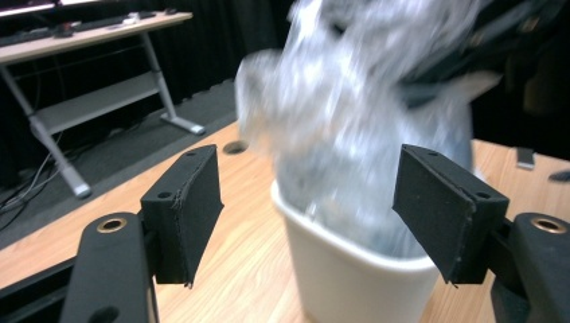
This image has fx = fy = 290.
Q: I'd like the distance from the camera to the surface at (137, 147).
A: About 2.0m
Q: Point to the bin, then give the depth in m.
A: (336, 276), 0.2m
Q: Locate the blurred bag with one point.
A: (356, 121)
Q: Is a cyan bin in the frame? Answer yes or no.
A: No
